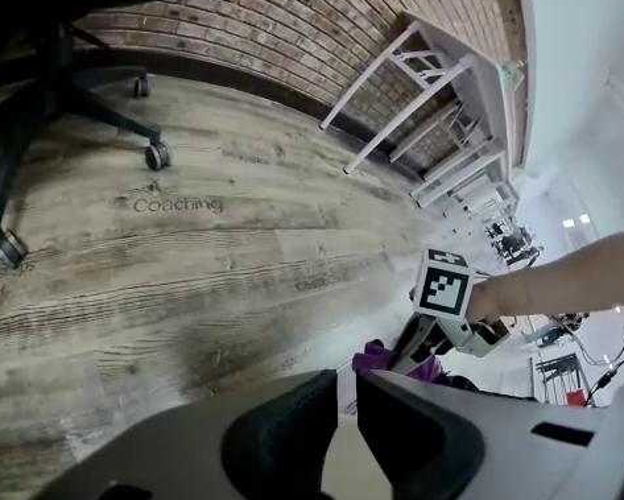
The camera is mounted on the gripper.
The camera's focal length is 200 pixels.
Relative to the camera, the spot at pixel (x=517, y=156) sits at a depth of 1.907m.
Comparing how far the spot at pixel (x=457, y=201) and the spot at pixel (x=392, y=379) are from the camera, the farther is the spot at pixel (x=457, y=201).
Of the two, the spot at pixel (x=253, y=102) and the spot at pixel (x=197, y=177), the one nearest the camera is the spot at pixel (x=197, y=177).
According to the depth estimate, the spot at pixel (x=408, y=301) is 0.718m from the camera.
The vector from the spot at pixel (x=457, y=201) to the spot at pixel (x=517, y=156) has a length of 1.215m.
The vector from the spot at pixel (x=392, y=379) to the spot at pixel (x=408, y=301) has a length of 0.742m.
